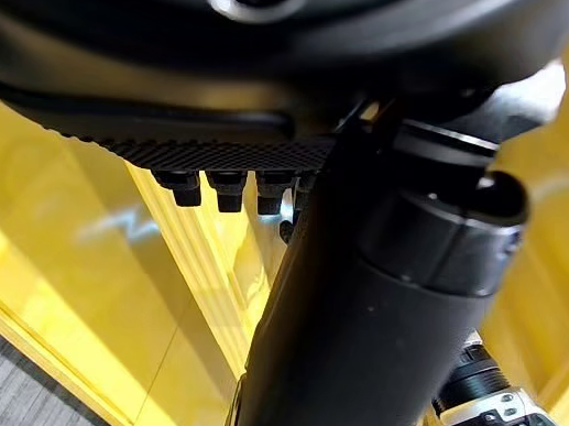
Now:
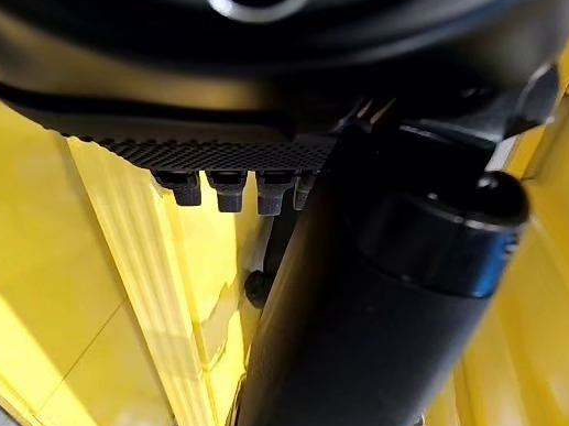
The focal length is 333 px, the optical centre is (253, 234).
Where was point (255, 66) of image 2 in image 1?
on the gripper
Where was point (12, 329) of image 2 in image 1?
[108, 363]
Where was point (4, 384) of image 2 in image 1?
[110, 406]
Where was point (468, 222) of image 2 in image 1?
on the gripper
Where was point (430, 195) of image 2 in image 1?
on the gripper
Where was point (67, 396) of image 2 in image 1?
[154, 409]
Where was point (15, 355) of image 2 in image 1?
[113, 382]
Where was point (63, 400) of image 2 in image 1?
[151, 412]
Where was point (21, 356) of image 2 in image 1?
[117, 382]
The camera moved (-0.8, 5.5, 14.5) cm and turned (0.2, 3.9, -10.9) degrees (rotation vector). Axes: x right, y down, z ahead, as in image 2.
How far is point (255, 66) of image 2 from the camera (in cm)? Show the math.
Match in image 1: it moves with the camera, so can't triangulate
Depth by eye ≈ 5.2 cm
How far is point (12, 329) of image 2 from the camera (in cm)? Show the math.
Match in image 1: (108, 363)
Lens distortion: small
Without the rotation = (108, 363) rotated by (-0.2, -3.9, 10.9) degrees = (57, 336)
Shift in x = 57 - 12 = 45 px
Pixels from centre = 57 - 253 = -196 px
Depth = (focal length * move right - pixels from centre * move ahead) / shift = (333 * (-0.8) - (-196) * 14.5) / 45 = (-266.4 - (-2842)) / 45 = 2575.6 / 45 = 57.2 cm
